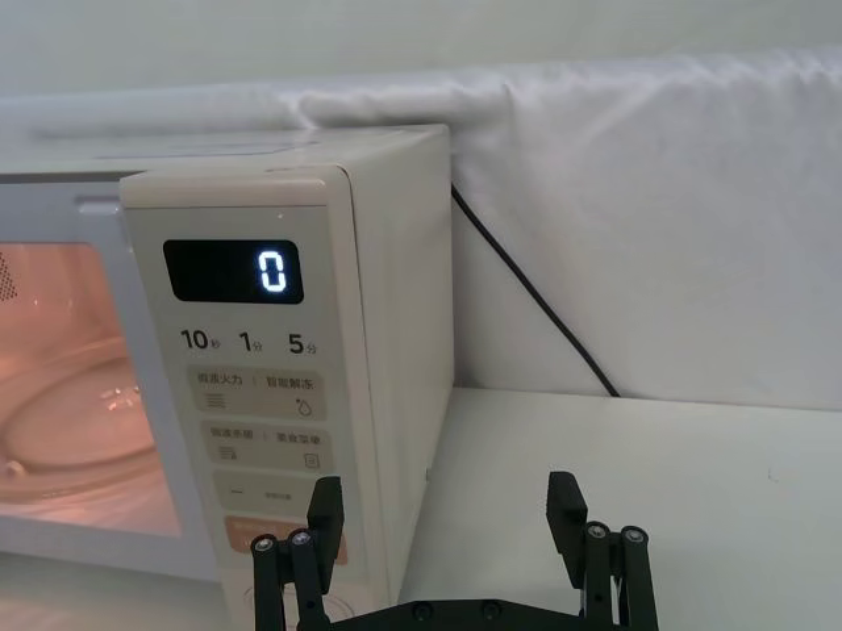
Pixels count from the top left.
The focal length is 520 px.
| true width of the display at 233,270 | 0.024 m. |
